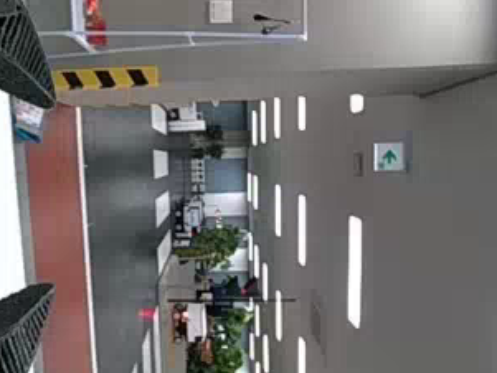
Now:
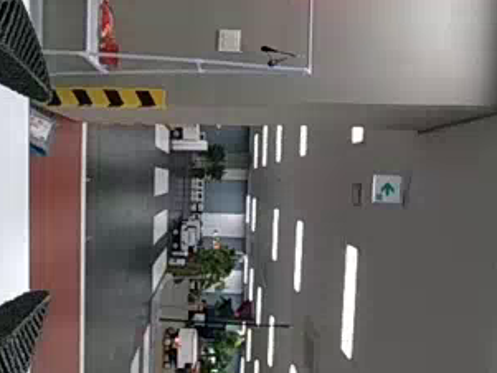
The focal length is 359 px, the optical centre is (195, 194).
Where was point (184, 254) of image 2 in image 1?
[188, 236]
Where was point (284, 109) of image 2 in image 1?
[280, 80]
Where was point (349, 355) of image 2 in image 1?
[356, 324]
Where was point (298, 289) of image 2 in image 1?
[303, 263]
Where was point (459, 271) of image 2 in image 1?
[464, 235]
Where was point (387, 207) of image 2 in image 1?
[389, 175]
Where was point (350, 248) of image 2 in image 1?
[353, 219]
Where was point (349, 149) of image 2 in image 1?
[348, 119]
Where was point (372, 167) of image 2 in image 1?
[372, 136]
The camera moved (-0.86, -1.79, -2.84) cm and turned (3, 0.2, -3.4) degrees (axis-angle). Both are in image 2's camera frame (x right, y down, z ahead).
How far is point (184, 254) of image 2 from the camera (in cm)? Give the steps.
Match in image 1: (188, 236)
Lens distortion: small
Corrected for the turn = (188, 236) rotated by (-3, -0.2, 3.4) degrees = (184, 255)
Disparity in y = 255 - 254 = 1 px, too small to triangulate
Depth by eye ≈ 947.3 cm
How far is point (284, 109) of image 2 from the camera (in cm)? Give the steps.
Match in image 1: (280, 80)
Lens distortion: small
Corrected for the turn = (280, 80) rotated by (-3, -0.2, 3.4) degrees = (283, 106)
Disparity in y = 106 - 109 = -3 px, too small to triangulate
Depth by eye ≈ 218.9 cm
